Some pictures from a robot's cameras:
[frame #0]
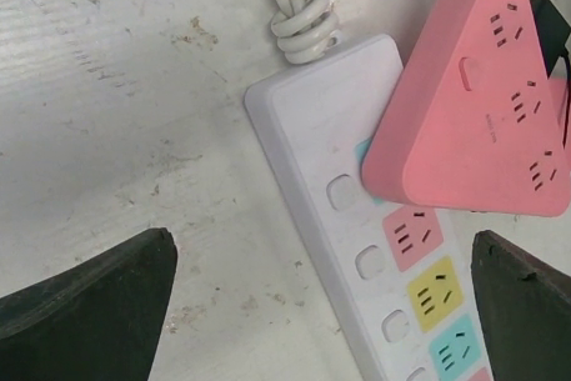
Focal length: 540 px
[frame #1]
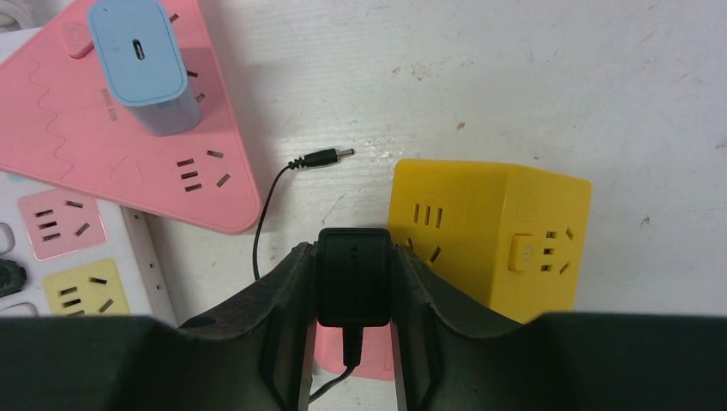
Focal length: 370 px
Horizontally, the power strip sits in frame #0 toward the right.
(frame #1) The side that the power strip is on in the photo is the left.
